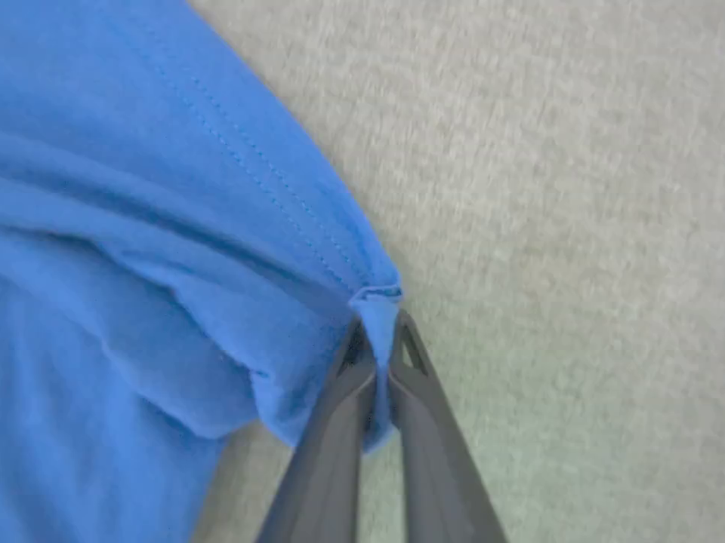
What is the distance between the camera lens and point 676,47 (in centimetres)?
10.0

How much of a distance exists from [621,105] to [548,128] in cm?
2.3

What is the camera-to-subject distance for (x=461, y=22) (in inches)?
4.04

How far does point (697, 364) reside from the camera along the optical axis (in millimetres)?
92

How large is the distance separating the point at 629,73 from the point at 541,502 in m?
0.120

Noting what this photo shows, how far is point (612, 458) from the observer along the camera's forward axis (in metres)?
0.091

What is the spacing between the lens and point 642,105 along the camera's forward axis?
0.100 metres

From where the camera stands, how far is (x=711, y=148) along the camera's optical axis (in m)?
0.099

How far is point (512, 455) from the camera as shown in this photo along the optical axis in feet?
0.304

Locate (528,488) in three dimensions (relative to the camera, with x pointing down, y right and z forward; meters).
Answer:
(0.058, 0.044, 0.091)

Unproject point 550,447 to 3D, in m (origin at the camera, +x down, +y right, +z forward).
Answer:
(0.047, 0.051, 0.093)

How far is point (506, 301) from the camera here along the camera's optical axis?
97 millimetres

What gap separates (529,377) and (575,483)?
0.102 feet

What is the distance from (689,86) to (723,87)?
0.011 meters

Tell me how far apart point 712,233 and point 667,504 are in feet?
0.251

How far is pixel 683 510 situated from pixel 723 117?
0.111 metres

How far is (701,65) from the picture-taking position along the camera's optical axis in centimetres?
10.0

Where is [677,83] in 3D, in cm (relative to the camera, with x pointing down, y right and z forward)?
(-5.3, 8.9, 10.0)
